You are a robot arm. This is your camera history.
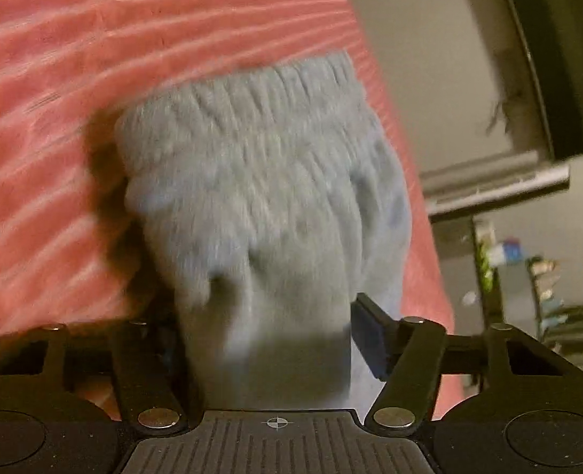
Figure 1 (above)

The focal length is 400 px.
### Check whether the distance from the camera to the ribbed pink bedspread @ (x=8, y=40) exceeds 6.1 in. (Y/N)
N

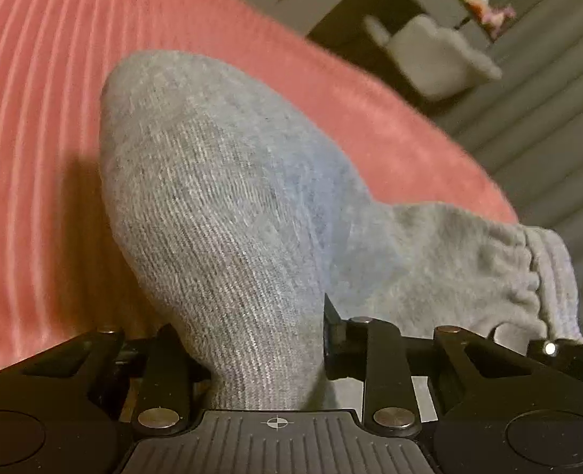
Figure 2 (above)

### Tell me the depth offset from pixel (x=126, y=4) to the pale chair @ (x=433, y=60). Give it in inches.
42.7 in

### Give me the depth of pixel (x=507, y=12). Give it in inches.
59.4 in

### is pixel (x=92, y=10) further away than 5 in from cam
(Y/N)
Y

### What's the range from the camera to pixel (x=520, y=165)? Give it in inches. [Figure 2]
56.4 in

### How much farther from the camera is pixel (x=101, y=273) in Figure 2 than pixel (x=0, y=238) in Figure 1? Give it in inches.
3.5 in

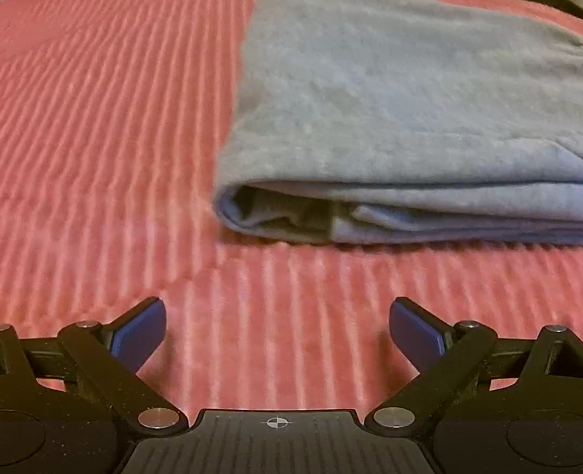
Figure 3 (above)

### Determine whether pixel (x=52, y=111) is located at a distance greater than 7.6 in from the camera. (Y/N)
Y

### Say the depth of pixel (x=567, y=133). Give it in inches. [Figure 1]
55.6 in

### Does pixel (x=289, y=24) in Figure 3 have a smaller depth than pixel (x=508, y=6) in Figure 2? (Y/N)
Y

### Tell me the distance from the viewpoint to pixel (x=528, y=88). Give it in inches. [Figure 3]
9.0 in

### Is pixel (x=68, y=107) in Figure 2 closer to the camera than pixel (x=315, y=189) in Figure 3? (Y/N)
N

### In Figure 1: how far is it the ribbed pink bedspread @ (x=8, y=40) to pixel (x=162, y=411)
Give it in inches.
4.2 in

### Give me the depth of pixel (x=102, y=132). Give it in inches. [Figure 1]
4.6 in

